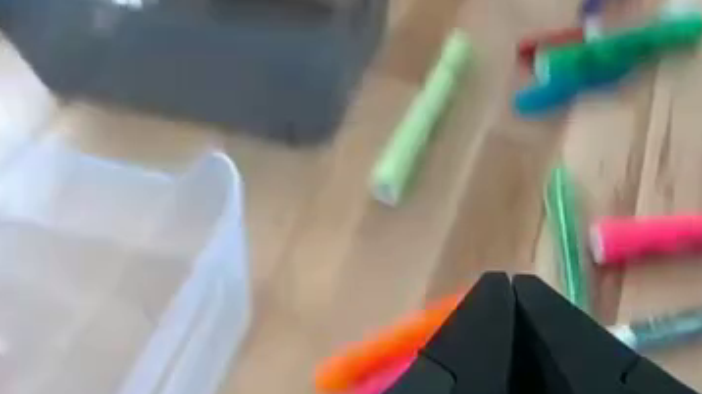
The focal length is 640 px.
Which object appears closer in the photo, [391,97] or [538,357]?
[538,357]

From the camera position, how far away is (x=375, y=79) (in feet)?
1.244

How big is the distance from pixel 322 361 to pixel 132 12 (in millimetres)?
180

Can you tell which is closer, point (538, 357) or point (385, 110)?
point (538, 357)

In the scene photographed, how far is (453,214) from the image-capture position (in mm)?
318

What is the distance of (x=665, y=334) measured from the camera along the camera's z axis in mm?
264

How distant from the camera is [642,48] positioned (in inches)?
14.53

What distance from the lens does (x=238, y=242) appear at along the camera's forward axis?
24.3cm

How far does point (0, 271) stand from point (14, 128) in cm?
9.2

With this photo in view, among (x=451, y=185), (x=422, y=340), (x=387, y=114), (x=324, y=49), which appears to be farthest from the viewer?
(x=387, y=114)

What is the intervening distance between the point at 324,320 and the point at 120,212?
0.118 metres

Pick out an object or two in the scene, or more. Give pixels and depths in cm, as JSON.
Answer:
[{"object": "orange marker", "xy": [381, 357], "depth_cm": 26.8}]

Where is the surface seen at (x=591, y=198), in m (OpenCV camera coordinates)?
(0.126, 0.001, 0.318)

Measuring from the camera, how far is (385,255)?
0.307 metres

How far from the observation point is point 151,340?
287 millimetres

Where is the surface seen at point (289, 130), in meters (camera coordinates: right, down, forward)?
(-0.031, -0.035, 0.347)

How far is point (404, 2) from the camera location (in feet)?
1.384

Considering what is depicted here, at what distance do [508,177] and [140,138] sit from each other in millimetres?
197
